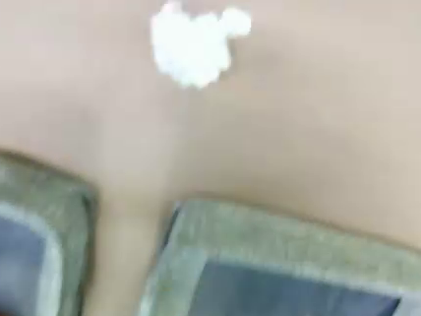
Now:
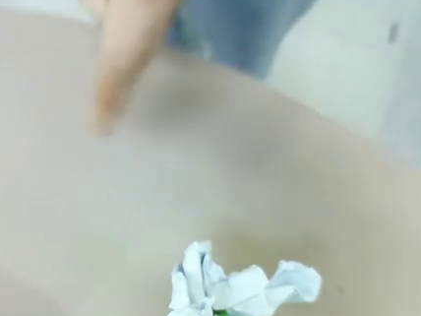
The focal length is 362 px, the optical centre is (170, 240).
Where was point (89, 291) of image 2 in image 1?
[108, 80]
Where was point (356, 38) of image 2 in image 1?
out of view
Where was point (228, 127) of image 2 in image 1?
out of view
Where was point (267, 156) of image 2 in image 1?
out of view
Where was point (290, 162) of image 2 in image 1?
out of view
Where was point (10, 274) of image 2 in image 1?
[30, 88]
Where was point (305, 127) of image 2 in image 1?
out of view
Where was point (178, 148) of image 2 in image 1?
out of view
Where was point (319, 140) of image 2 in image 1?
out of view
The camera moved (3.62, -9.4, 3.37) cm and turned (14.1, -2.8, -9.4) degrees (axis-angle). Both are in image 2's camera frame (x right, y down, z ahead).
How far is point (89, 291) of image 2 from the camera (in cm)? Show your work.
Same point in image 1: (108, 80)
Lens distortion: too large to triangulate
Estimated depth ≈ 23.9 cm
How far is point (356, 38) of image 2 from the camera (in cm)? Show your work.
Same point in image 1: out of view, so can't triangulate
Estimated depth ≈ 92.6 cm
